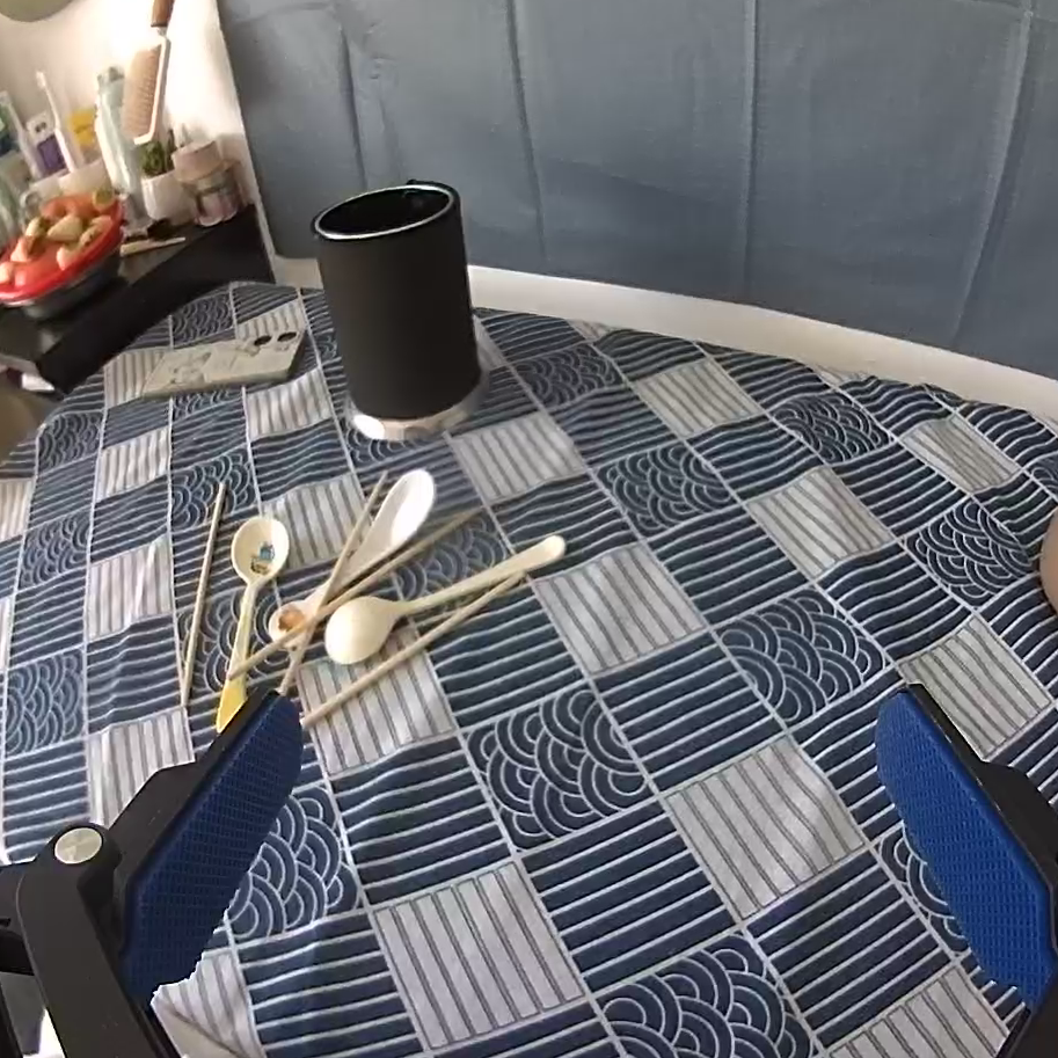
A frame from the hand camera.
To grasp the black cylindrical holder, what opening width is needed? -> 9.6 centimetres
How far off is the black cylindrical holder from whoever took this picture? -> 42.5 centimetres
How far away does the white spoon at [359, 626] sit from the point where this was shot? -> 37.7 centimetres
